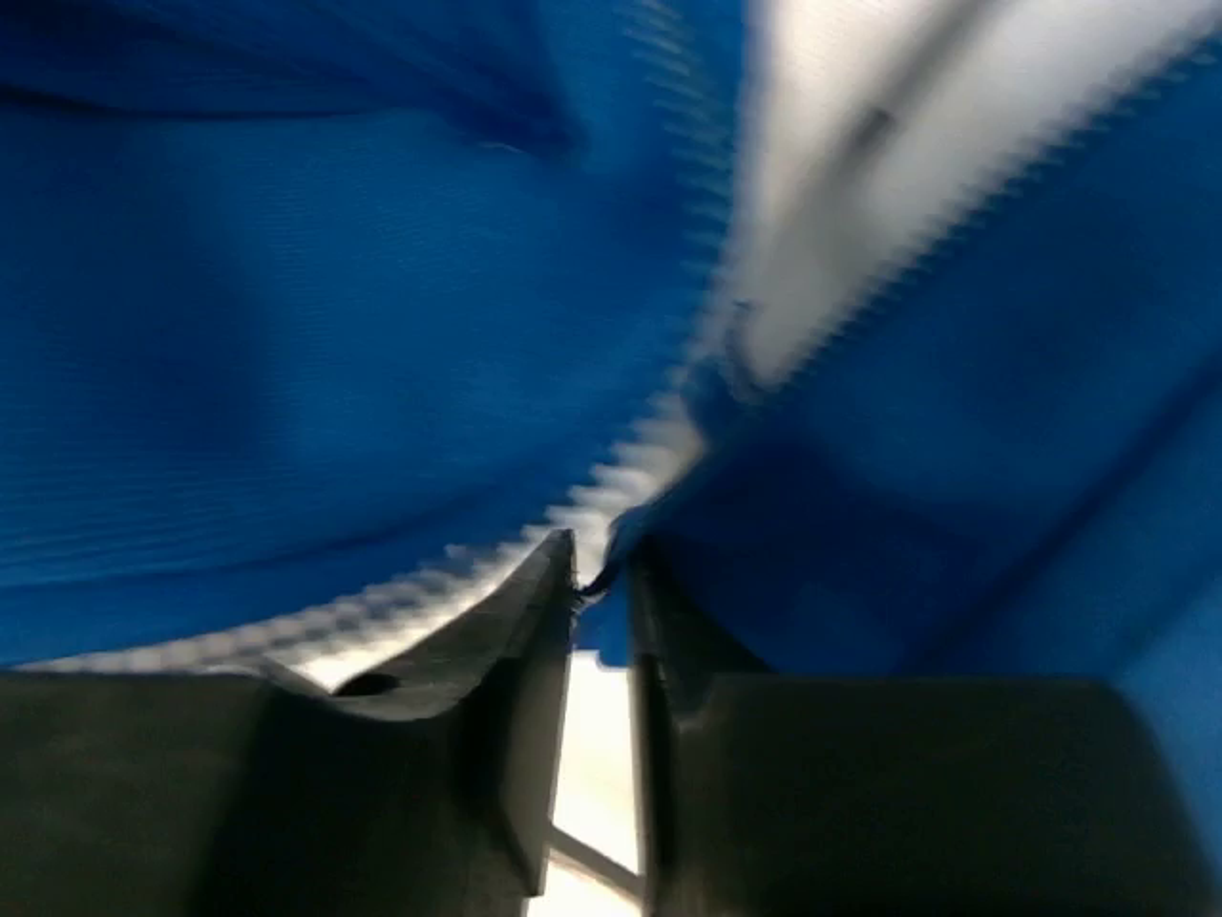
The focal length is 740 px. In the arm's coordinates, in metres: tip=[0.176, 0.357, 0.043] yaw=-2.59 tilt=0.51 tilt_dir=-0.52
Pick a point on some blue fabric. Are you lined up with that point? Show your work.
Blue fabric: pixel (319, 243)
Going straight down, the gripper lands at: (613, 508)
Offset right in the picture ≈ -0.056 m
Offset up in the picture ≈ 0.058 m
Picture right, in the arm's axes = (cos(yaw), sin(yaw)) = (cos(-2.59), sin(-2.59)) = (-0.852, -0.524)
Picture up, in the arm's axes = (-sin(yaw), cos(yaw)) = (0.524, -0.852)
Move = offset right × picture right + offset up × picture up = -0.056 × (-0.852, -0.524) + 0.058 × (0.524, -0.852) = (0.078, -0.020) m
Target = tip + move = (0.176, 0.357) + (0.078, -0.020) = (0.254, 0.337) m
Distance to move = √(0.078² + (-0.020)²) = 0.081 m
Lined up (within 0.02 m)? 0.081 ≥ 0.02, so no
